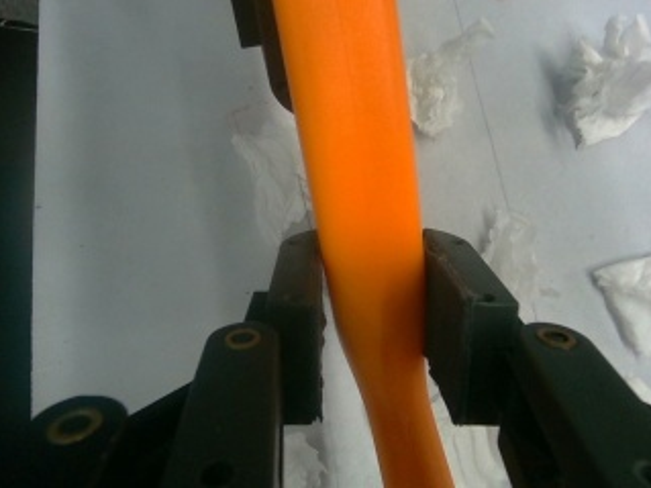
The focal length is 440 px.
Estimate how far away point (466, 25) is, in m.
0.22
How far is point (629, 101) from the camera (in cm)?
19.3
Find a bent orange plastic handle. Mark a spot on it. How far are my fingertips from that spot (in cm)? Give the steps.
Where the fingertips would meet: at (366, 276), depth: about 11.2 cm
Bent orange plastic handle: at (337, 31), depth: about 7.7 cm
Forward = object depth - fingertip depth = 7.7 - 11.2 = -3.5 cm
Right of the fingertips: about -0.8 cm
Down from the fingertips: about -4.5 cm
Distance = sqrt(forward^2 + right^2 + down^2) = sqrt((-3.5)^2 + (-0.8)^2 + (-4.5)^2) = 5.8 cm
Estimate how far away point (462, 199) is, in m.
0.19
